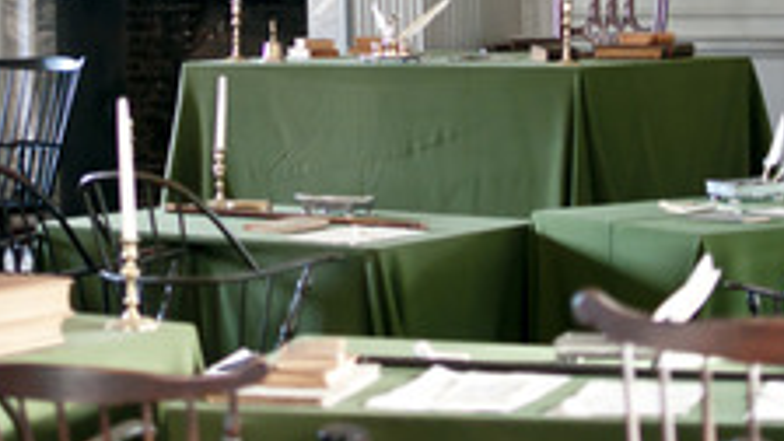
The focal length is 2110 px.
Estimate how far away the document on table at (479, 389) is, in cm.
310.7
